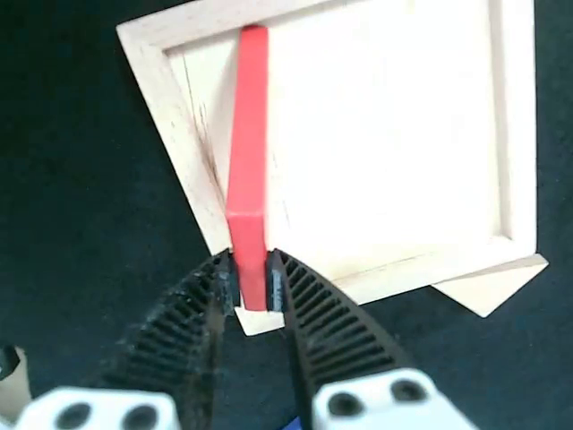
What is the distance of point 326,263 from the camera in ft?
0.55

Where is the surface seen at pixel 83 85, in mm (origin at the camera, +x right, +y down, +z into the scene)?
(-63, -39, 130)

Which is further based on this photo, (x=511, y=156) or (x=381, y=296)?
(x=381, y=296)

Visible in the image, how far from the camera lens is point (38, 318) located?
0.16 metres

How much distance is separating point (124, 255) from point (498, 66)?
0.15m

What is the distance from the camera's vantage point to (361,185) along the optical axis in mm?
154

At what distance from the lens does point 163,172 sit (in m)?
0.14

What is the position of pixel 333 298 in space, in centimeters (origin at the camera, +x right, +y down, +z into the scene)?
(1.3, 2.2, 10.2)

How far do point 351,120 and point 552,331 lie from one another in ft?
0.51

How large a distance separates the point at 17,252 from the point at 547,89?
0.669 feet

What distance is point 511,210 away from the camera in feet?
0.52

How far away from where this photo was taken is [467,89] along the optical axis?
142mm

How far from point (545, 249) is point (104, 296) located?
18.9cm

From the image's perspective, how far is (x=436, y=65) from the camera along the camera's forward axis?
5.44 inches

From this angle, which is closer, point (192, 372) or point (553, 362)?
point (192, 372)

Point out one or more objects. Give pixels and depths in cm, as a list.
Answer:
- square wooden tray [386, 152]: 14.9 cm

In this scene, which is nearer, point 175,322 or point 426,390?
point 426,390

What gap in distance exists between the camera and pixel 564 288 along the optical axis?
0.19 m
